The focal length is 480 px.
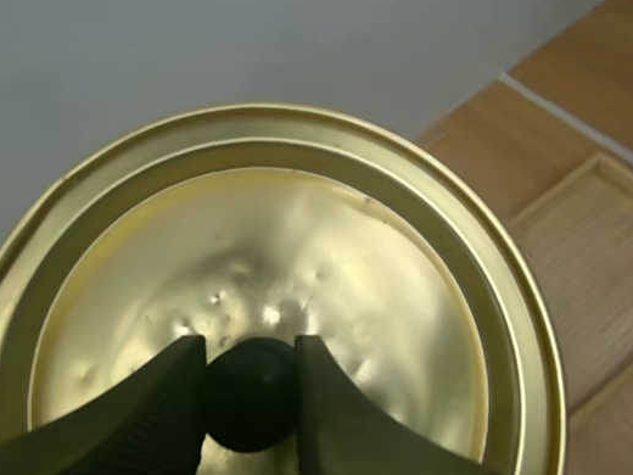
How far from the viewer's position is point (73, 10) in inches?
9.01

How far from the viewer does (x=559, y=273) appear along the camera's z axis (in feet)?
1.519

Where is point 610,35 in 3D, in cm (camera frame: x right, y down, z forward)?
(38.1, -26.1, 61.8)

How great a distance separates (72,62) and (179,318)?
18.0 cm

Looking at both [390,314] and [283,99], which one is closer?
[390,314]

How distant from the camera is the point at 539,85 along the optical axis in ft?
1.953

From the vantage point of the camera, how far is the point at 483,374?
138 millimetres

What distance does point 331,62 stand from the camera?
1.182ft

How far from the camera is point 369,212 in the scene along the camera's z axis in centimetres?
14.8

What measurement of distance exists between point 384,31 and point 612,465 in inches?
15.41

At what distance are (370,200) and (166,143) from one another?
0.065 m

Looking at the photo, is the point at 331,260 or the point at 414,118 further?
the point at 414,118

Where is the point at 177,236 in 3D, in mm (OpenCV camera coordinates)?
(-43, 0, 144)

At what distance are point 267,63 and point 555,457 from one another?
283 millimetres

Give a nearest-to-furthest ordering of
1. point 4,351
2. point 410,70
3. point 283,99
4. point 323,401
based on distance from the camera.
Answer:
point 323,401, point 4,351, point 283,99, point 410,70

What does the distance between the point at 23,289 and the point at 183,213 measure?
0.164 feet

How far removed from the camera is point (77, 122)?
0.270 m

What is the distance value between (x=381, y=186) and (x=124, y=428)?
0.100 m

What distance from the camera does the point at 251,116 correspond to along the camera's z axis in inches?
5.73

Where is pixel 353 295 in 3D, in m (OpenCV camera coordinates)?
(0.011, 0.017, 0.143)

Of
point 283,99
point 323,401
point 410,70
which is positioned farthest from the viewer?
point 410,70

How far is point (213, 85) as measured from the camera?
310 mm

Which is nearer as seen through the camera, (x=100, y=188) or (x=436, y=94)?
(x=100, y=188)
